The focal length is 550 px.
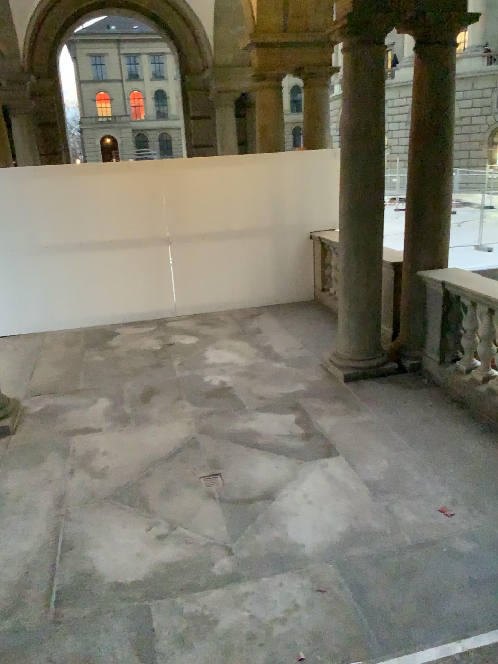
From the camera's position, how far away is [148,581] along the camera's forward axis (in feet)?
9.64

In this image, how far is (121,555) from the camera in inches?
124

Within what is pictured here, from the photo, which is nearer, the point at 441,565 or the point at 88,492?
the point at 441,565

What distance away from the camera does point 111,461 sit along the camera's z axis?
4.12 metres

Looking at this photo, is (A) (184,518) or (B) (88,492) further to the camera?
(B) (88,492)

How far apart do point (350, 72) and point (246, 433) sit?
3158 millimetres

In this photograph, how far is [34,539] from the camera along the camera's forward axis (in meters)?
3.31

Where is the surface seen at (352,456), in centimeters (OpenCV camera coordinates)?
(76, 96, 400)

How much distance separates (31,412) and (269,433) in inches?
86.4

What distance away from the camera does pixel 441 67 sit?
15.5 feet

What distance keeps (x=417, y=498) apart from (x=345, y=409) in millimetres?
1307

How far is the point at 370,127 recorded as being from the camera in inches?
187

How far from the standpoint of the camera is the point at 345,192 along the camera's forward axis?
4941 millimetres

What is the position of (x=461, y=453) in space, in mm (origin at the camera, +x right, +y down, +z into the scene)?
(1532, 926, 3945)

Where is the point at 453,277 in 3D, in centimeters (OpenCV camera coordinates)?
(181, -41, 483)

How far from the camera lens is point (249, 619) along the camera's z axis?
2.66m

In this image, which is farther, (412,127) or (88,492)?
(412,127)

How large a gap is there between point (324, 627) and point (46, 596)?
144 centimetres

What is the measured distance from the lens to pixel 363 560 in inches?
118

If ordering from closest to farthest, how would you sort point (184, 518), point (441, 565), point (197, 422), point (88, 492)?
point (441, 565) → point (184, 518) → point (88, 492) → point (197, 422)

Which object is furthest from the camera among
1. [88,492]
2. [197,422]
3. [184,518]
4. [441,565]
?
[197,422]

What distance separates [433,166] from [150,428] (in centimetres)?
339

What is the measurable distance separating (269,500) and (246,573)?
2.17 feet
